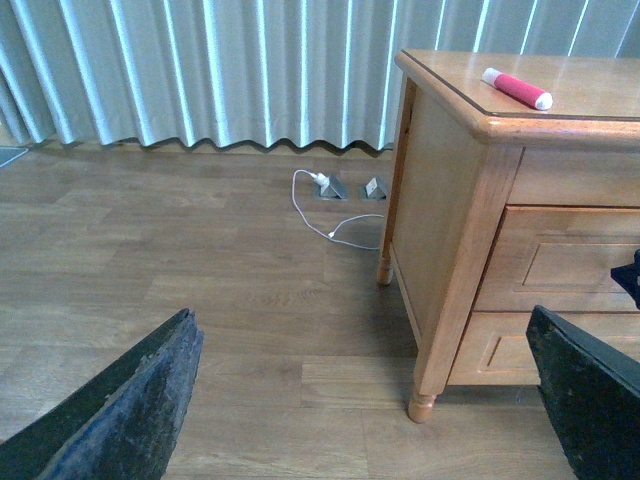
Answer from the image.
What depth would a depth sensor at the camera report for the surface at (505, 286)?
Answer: 0.48 m.
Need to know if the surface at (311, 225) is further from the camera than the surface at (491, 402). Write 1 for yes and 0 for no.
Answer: 1
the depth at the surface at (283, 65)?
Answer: 1.52 m.
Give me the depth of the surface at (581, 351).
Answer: 0.08 m.
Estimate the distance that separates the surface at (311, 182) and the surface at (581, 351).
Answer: 1.41 m.
